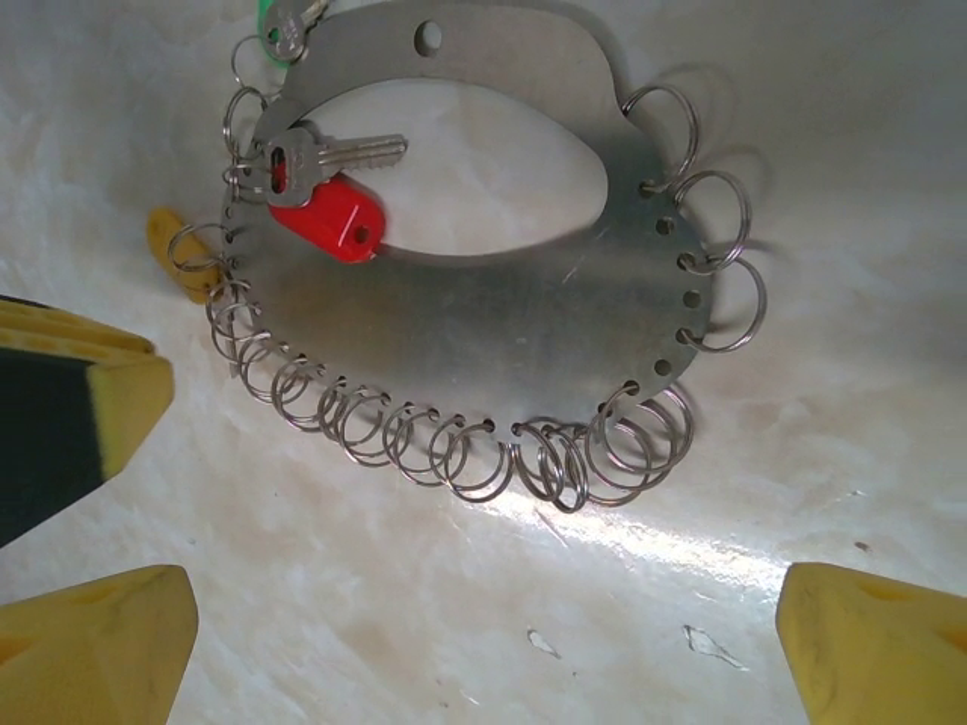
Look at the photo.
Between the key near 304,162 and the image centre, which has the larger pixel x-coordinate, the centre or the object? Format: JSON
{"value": "the centre"}
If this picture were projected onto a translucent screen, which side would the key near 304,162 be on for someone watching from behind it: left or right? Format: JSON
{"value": "right"}
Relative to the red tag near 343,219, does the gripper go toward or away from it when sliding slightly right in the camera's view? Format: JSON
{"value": "away from"}
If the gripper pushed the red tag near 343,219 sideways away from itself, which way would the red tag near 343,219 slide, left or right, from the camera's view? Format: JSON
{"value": "left"}
